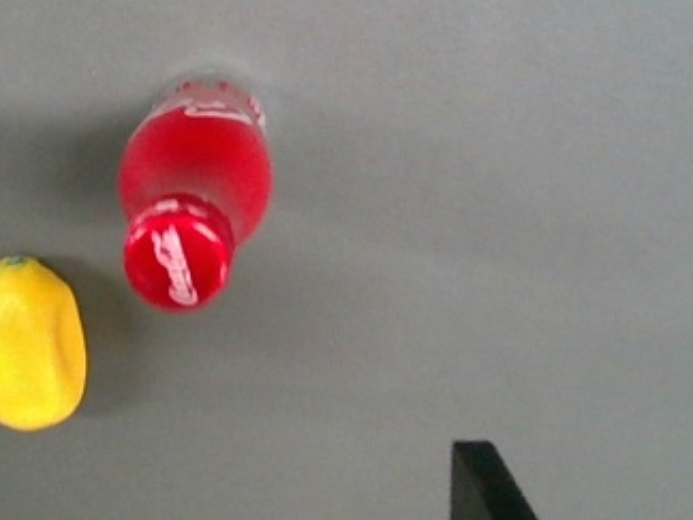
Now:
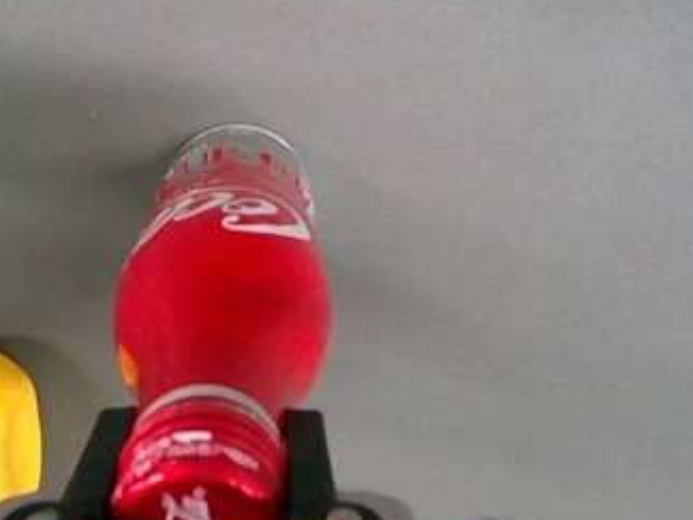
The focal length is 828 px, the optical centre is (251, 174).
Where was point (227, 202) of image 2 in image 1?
[189, 102]
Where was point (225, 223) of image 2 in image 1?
[187, 112]
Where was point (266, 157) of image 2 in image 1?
[223, 84]
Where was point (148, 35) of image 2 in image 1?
[128, 6]
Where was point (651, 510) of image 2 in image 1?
[576, 341]
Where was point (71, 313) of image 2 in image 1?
[96, 232]
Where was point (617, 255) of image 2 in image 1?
[515, 136]
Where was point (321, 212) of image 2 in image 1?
[274, 126]
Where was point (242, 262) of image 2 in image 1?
[200, 131]
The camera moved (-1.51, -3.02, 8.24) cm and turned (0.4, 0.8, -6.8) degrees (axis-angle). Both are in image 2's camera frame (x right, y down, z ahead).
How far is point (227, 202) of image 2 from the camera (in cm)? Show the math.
In image 1: (189, 102)
Lens distortion: small
Without the rotation = (189, 102) rotated by (-0.4, -0.8, 6.8) degrees = (186, 100)
Parallax in y = 100 - 202 = -102 px
Pixels from centre = 100 - 174 = -74 px
Depth = (focal length · move down - pixels from centre · move ahead) / parallax = (828 · (-3.02) - (-74) · 8.24) / (-102) = (-2500.56 - (-609.76)) / (-102) = -1890.8 / (-102) = 18.5 cm
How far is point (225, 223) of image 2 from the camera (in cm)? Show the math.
In image 1: (187, 112)
Lens distortion: small
Without the rotation = (187, 112) rotated by (-0.4, -0.8, 6.8) degrees = (183, 110)
Parallax in y = 110 - 223 = -113 px
Pixels from centre = 110 - 174 = -64 px
Depth = (focal length · move down - pixels from centre · move ahead) / parallax = (828 · (-3.02) - (-64) · 8.24) / (-113) = (-2500.56 - (-527.36)) / (-113) = -1973.2 / (-113) = 17.5 cm
